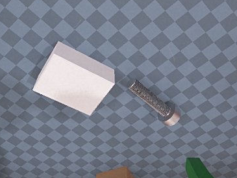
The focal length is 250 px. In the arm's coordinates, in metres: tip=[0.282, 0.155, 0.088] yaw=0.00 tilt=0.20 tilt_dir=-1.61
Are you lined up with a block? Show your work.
Block: pixel (74, 79)
Where the gripper would land: (88, 71)
Gap right in the picture ≈ -0.008 m
Gap up in the picture ≈ -0.006 m
Picture right, in the arm's axes = (cos(yaw), sin(yaw)) = (cos(0.00), sin(0.00)) = (1.000, 0.000)
Picture up, in the arm's axes = (-sin(yaw), cos(yaw)) = (0.000, 1.000)
Move = gap right × picture right + gap up × picture up = -0.008 × (1.000, 0.000) + (-0.006) × (0.000, 1.000) = (-0.008, -0.006) m
New position = tip + move = (0.282, 0.155) + (-0.008, -0.006) = (0.274, 0.149) m
Length of the move = √((-0.008)² + (-0.006)²) = 0.010 m
Lined up (within 0.02 m)? 0.010 < 0.02, so yes
